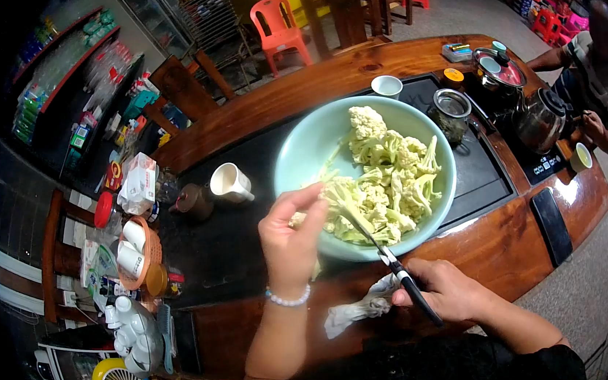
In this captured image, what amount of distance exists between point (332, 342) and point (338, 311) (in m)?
0.07

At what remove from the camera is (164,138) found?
172.7 cm

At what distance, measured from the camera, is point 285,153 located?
41.2cm

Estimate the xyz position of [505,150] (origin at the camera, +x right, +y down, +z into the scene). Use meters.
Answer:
(0.460, -0.104, 0.359)

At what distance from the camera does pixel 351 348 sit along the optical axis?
0.32 m

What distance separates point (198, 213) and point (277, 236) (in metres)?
0.37

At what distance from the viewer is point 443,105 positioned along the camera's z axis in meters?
0.37

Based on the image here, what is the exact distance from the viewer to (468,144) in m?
0.41

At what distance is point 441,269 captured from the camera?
0.723ft

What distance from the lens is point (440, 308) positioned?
190mm

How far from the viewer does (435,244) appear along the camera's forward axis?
34.1 cm

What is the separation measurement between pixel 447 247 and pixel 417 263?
13.1cm

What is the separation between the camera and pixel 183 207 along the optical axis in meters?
0.50

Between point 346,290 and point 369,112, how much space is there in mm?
341

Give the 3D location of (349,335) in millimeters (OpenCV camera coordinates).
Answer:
(73, 252, 325)

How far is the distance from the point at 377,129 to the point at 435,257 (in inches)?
10.31

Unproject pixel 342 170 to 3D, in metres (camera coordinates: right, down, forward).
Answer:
(0.081, -0.041, 0.471)
